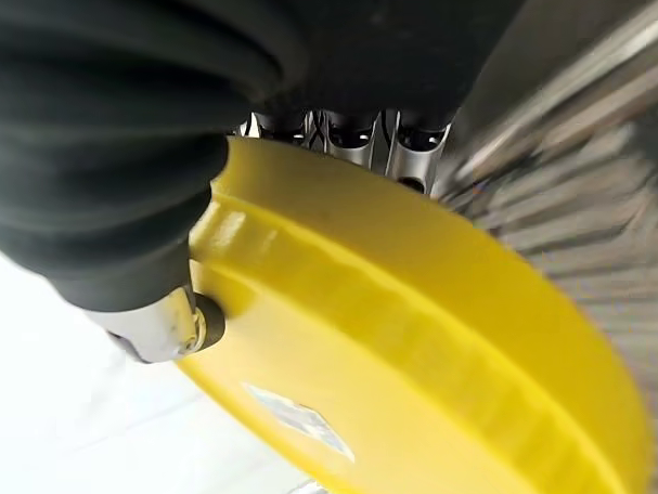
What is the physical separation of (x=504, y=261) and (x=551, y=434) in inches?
1.40

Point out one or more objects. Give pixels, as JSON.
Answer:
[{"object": "plate", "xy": [421, 365]}]

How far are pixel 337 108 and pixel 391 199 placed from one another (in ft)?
0.088

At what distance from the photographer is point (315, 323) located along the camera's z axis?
2.87 inches

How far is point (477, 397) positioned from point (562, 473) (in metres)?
0.024

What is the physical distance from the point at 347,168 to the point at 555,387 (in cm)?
6.4

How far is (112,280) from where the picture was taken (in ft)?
0.183

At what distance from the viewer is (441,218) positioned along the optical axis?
7.8 cm

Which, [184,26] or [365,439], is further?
[365,439]

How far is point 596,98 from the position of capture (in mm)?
147

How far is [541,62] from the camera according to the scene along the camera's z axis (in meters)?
0.157

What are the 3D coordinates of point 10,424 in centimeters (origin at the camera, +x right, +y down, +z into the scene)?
(-36.5, 20.3, 36.9)

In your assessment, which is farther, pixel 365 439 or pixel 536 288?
pixel 365 439

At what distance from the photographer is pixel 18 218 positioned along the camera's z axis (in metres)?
0.041

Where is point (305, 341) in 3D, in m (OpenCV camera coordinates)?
(-0.006, 0.023, 0.083)

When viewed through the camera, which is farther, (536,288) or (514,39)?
(514,39)

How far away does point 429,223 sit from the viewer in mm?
77

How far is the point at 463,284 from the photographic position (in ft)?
0.236
